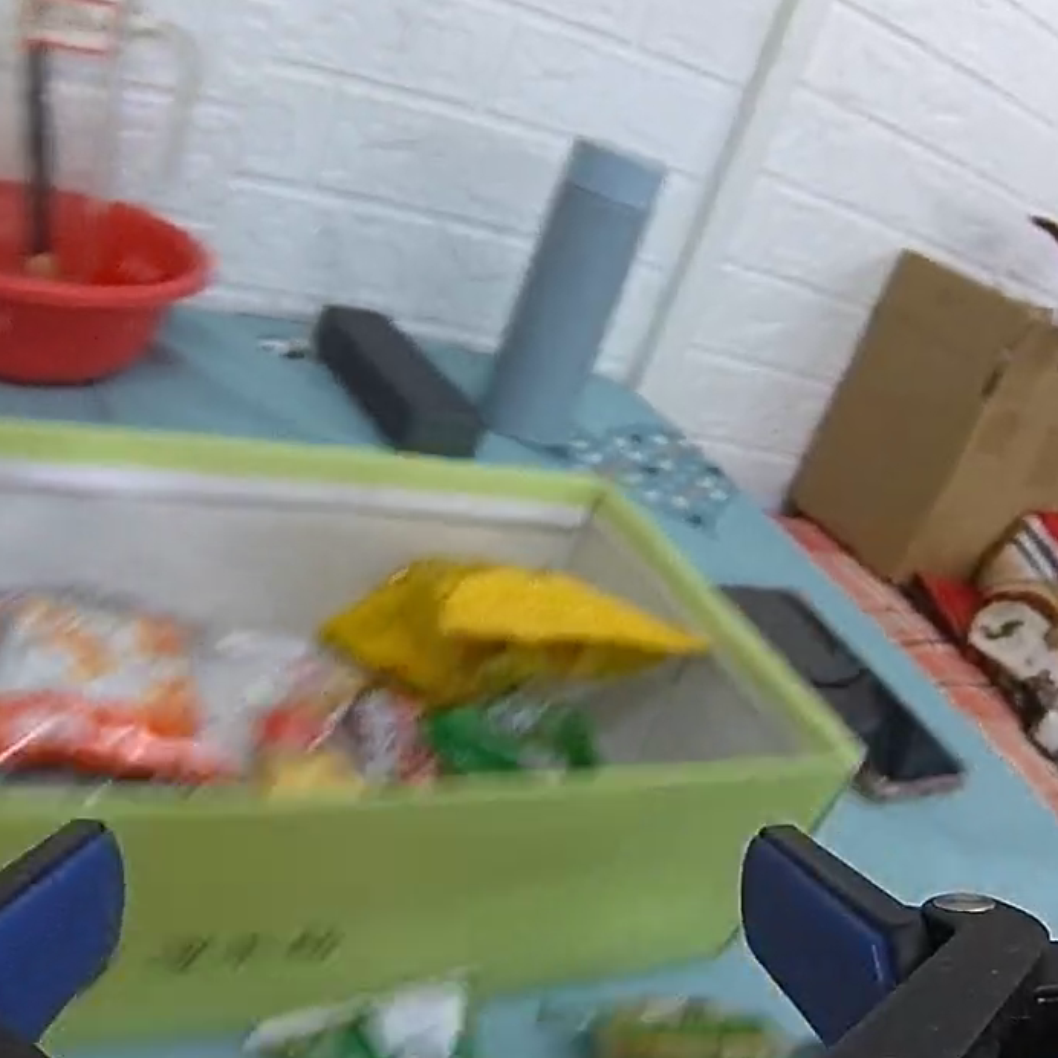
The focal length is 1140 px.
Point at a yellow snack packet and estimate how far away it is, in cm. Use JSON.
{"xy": [448, 629], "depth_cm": 34.2}
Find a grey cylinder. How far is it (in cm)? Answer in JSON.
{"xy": [601, 208], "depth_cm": 61.9}
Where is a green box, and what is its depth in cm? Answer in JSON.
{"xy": [262, 905], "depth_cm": 24.5}
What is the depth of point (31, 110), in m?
0.52
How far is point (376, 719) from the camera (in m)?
0.36
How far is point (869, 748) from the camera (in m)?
0.49
